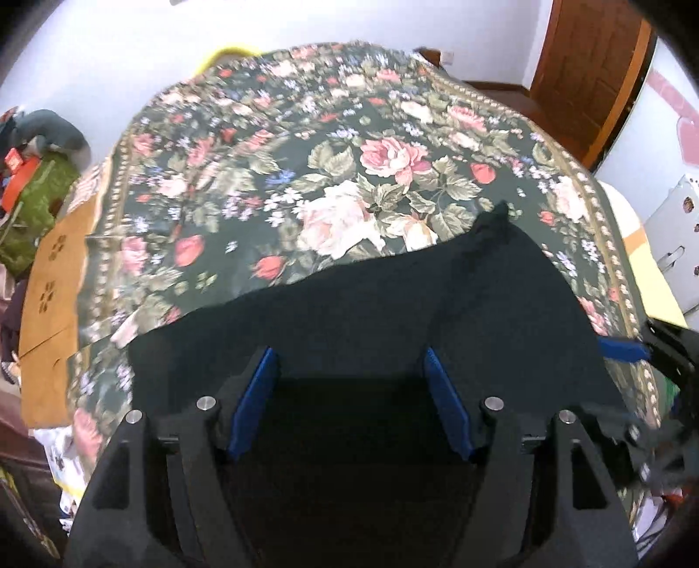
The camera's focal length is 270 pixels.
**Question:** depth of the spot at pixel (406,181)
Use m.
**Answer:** 0.185 meters

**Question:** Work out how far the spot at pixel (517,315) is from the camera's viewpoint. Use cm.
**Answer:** 13.5 centimeters

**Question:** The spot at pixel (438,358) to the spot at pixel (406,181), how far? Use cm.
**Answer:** 13.4 centimeters

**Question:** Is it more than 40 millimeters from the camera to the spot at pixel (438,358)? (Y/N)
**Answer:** Y

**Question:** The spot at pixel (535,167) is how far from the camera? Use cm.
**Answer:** 22.8 centimeters

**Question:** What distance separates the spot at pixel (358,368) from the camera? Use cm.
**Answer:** 12.4 centimeters

